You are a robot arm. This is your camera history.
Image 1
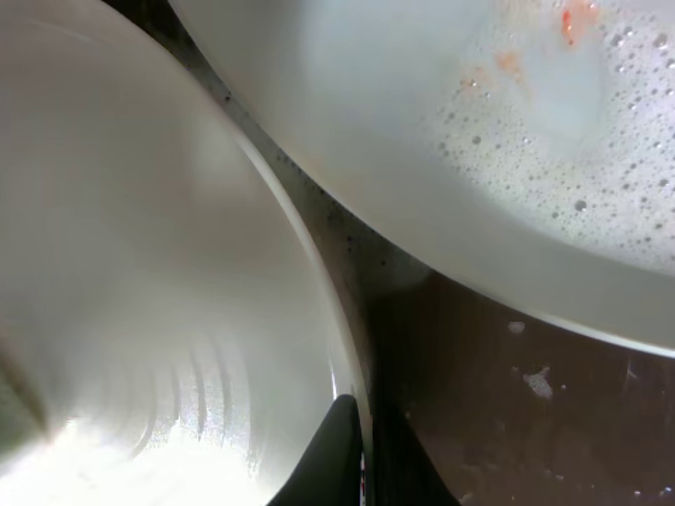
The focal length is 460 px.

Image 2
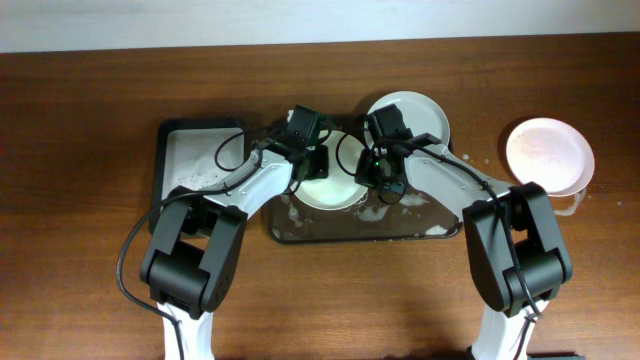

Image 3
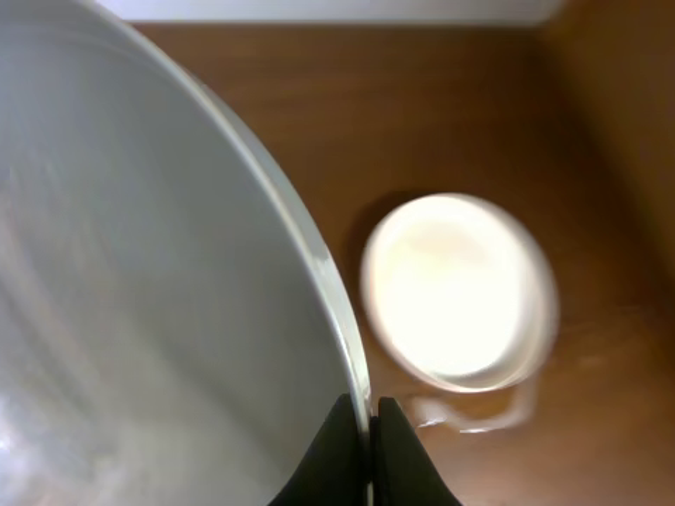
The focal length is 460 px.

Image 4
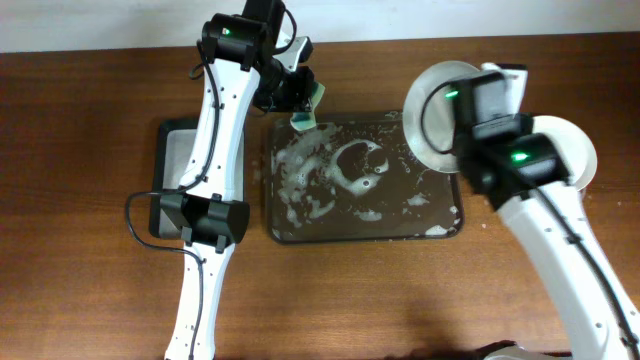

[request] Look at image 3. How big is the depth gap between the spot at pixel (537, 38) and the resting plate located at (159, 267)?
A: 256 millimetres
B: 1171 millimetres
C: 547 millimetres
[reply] C
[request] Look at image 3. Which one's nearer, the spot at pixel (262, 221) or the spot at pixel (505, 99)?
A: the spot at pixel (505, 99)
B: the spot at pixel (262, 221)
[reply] B
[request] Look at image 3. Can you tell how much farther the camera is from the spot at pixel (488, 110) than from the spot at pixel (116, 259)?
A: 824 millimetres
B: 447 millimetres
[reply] B
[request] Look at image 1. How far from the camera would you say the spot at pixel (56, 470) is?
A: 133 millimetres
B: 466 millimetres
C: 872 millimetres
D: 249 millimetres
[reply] A
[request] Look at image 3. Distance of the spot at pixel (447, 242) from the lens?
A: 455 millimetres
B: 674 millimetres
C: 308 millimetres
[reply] A
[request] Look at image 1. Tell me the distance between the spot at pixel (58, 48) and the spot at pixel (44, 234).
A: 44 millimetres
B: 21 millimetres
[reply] A
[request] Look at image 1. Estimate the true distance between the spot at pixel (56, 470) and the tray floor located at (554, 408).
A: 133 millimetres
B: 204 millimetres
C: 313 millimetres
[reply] A
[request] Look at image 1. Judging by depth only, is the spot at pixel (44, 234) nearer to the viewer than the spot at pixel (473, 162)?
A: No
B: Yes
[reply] A
